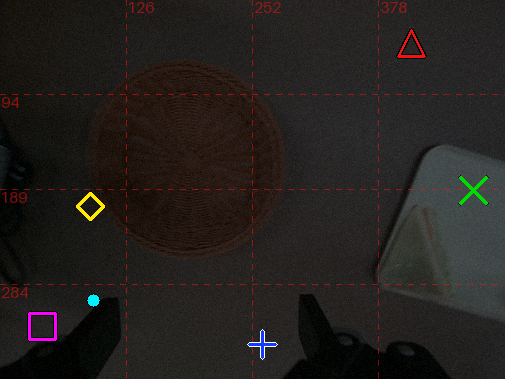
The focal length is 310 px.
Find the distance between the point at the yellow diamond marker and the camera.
52.7 centimetres
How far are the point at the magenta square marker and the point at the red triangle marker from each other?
81.5 centimetres
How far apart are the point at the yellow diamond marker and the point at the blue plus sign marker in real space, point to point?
40.5 centimetres
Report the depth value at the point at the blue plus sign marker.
58.4 centimetres
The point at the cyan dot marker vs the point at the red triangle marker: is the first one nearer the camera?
no
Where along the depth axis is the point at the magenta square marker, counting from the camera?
57.9 centimetres
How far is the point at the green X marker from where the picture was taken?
51.3 centimetres
